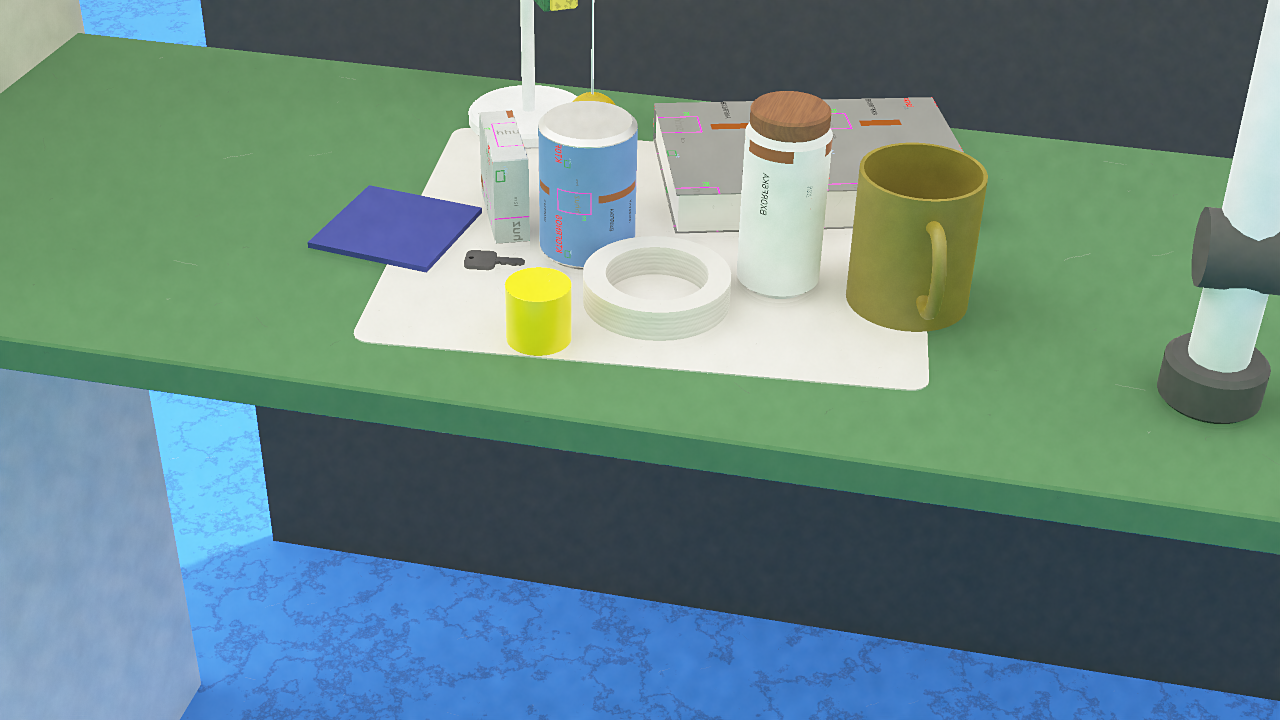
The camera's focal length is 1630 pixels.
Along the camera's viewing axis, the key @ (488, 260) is 125 cm out.
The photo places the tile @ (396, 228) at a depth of 128 cm.
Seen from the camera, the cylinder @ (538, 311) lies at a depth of 112 cm.
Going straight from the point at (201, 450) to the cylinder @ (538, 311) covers 154 cm.
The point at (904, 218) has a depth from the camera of 113 cm.
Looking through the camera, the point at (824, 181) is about 117 cm away.
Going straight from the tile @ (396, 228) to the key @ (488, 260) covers 9 cm.
